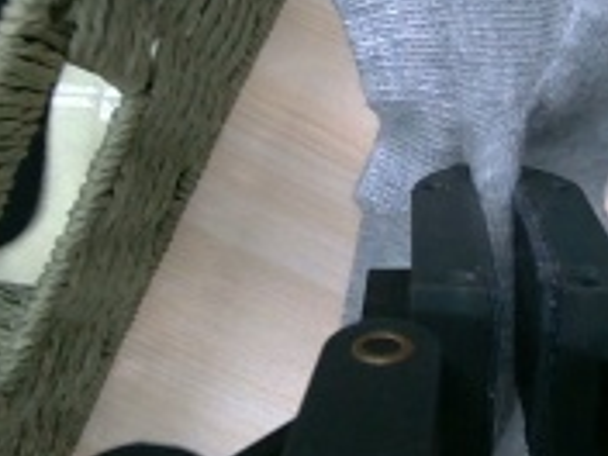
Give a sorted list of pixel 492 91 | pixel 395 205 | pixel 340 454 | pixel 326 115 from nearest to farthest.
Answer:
1. pixel 340 454
2. pixel 492 91
3. pixel 395 205
4. pixel 326 115

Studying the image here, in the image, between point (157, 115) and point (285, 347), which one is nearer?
point (157, 115)

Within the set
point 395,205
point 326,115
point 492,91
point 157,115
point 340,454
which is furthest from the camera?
point 326,115

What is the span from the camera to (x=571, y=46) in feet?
0.340

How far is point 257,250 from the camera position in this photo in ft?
0.857

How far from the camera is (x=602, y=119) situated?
0.414 feet

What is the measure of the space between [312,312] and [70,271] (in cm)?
8.4

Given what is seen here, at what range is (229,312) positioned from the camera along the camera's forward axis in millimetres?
263

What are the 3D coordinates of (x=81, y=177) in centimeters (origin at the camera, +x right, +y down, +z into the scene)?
(-6.7, -1.6, 24.4)

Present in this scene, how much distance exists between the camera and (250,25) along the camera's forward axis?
24.5 centimetres

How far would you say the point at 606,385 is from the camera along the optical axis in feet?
0.251

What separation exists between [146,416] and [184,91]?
4.49 inches

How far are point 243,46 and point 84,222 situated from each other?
8.2 cm

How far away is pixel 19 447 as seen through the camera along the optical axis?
23.2cm

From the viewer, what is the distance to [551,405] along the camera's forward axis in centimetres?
7.9

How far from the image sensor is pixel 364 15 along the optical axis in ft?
0.346

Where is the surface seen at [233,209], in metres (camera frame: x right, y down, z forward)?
(-0.023, -0.007, 0.263)

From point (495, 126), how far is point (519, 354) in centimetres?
3.3

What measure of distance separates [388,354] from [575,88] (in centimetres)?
5.7

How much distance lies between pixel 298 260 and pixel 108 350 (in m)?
0.068

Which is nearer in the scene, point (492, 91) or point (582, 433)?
point (582, 433)

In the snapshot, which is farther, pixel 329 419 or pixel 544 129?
pixel 544 129

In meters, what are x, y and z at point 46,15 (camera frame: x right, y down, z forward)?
(-0.048, -0.041, 0.151)
